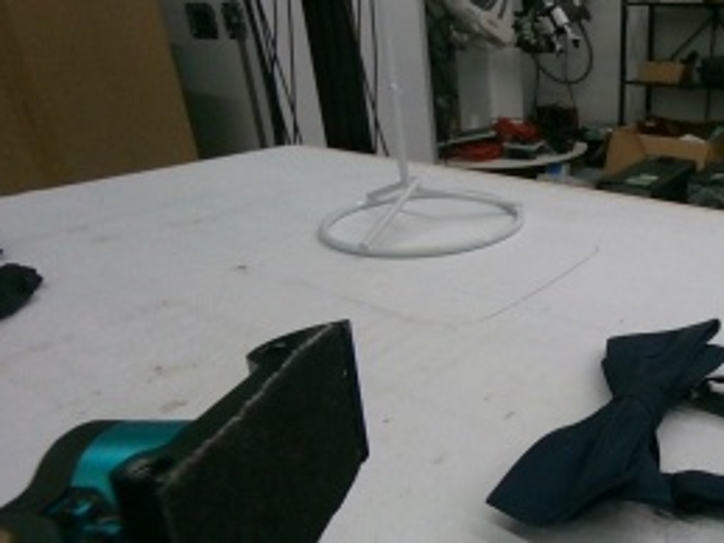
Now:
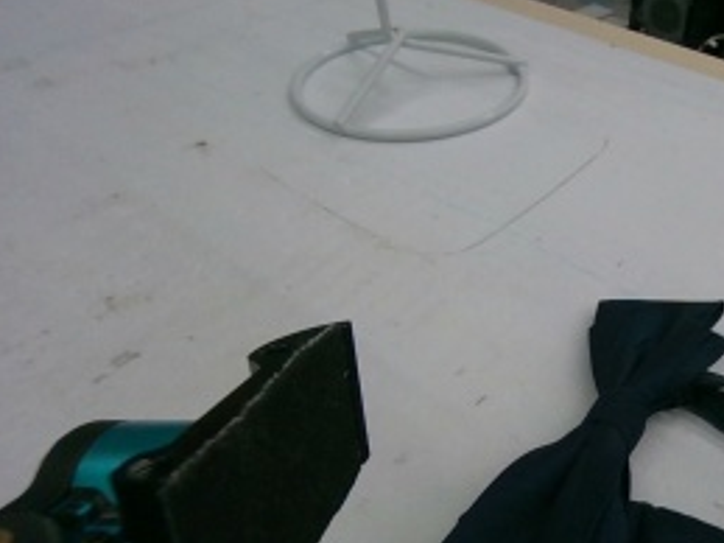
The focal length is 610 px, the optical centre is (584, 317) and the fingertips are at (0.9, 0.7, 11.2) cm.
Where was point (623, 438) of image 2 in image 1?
[645, 407]
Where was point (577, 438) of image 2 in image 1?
[604, 410]
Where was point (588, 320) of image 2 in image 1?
[600, 355]
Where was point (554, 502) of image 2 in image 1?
[587, 459]
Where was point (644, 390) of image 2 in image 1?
[659, 379]
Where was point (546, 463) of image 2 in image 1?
[574, 435]
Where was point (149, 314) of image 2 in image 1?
[195, 376]
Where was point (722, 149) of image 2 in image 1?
[698, 246]
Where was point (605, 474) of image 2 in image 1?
[632, 430]
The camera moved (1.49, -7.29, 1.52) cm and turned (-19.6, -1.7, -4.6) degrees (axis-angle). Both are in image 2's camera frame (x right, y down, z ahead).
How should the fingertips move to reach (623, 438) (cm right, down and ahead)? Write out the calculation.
Same point in image 1: (645, 407)
Lens distortion: small
With the camera's turn undone = (645, 407) rotated by (19.6, 1.7, 4.6) degrees = (665, 202)
Parallax in y = 202 - 438 = -236 px
Pixels from centre = 202 - 317 = -115 px
Depth = (focal length * move down - pixels from centre * move ahead) / parallax = (610 * (-7.29) - (-115) * 1.52) / (-236) = (-4446.9 - (-174.8)) / (-236) = -4272.1 / (-236) = 18.1 cm
Right of the camera = (x - centre x) * depth / focal length = (623 - 584) * 18.1 / 610 = 1.2 cm
Down from the camera = (y - centre y) * depth / focal length = (438 - 317) * 18.1 / 610 = 3.6 cm
From the fingertips = (right, down, depth) - fingertips = (1.2, 3.6, 18.1) - (0.9, 0.7, 11.2) = (0.3, 2.9, 6.9) cm
Is that point where the fingertips would close? no
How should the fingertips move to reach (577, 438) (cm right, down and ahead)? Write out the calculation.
Same point in image 1: (604, 410)
Lens distortion: small
With the camera's turn undone = (604, 410) rotated by (19.6, 1.7, 4.6) degrees = (623, 201)
Parallax in y = 201 - 438 = -237 px
Pixels from centre = 201 - 317 = -116 px
Depth = (focal length * move down - pixels from centre * move ahead) / parallax = (610 * (-7.29) - (-116) * 1.52) / (-237) = (-4446.9 - (-176.32)) / (-237) = -4270.58 / (-237) = 18.0 cm
Right of the camera = (x - centre x) * depth / focal length = (577 - 584) * 18.0 / 610 = -0.2 cm
Down from the camera = (y - centre y) * depth / focal length = (438 - 317) * 18.0 / 610 = 3.6 cm
From the fingertips = (right, down, depth) - fingertips = (-0.2, 3.6, 18.0) - (0.9, 0.7, 11.2) = (-1.1, 2.9, 6.8) cm
Is that point where the fingertips would close? no
